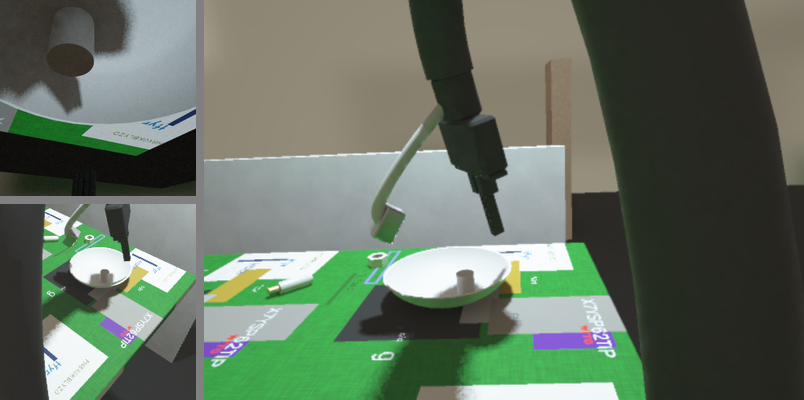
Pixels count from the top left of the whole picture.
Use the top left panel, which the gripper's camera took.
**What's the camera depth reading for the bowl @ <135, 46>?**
0.125 m

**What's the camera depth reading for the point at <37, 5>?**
0.102 m

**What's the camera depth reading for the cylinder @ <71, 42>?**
0.088 m

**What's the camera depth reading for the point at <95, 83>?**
0.142 m

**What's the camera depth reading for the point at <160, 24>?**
0.112 m

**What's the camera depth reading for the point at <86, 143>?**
0.269 m

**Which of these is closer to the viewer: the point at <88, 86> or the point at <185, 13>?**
the point at <185, 13>

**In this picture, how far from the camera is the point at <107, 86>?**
0.144 m

